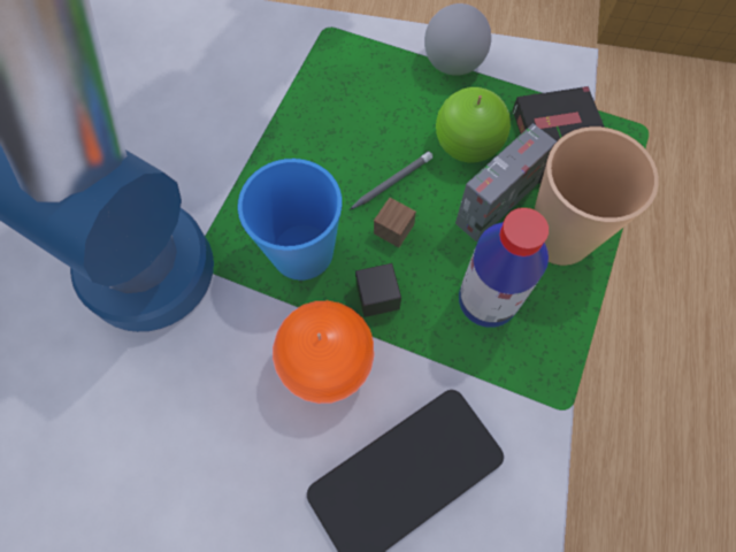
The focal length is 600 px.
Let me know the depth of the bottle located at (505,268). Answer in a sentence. The camera sees the bottle located at (505,268) at a depth of 42.0 cm.
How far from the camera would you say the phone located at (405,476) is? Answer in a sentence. The range from the camera to the phone located at (405,476) is 46.6 cm.
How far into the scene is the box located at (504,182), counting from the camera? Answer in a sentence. The range from the camera to the box located at (504,182) is 49.0 cm.
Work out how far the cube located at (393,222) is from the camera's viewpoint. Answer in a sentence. Measured from the camera, the cube located at (393,222) is 52.7 cm away.
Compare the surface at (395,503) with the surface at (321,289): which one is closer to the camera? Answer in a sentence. Weighing the surface at (395,503) against the surface at (321,289) for camera distance, the nearer is the surface at (395,503).
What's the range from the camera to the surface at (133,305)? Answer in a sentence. The estimated depth of the surface at (133,305) from the camera is 49.2 cm.
